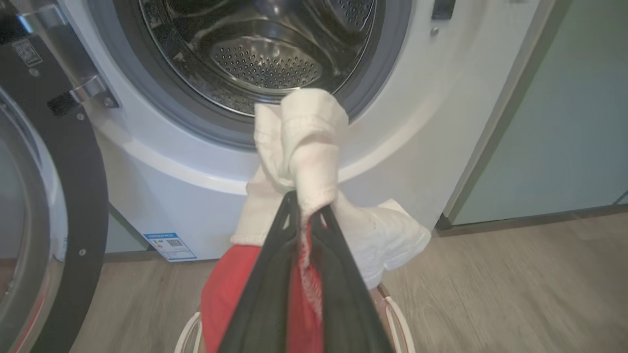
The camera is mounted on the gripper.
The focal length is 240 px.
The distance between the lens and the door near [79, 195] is 25.6 centimeters.
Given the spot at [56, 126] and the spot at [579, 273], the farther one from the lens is the spot at [579, 273].
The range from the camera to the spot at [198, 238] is 48.7 centimeters.
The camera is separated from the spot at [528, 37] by 27.1 centimeters.
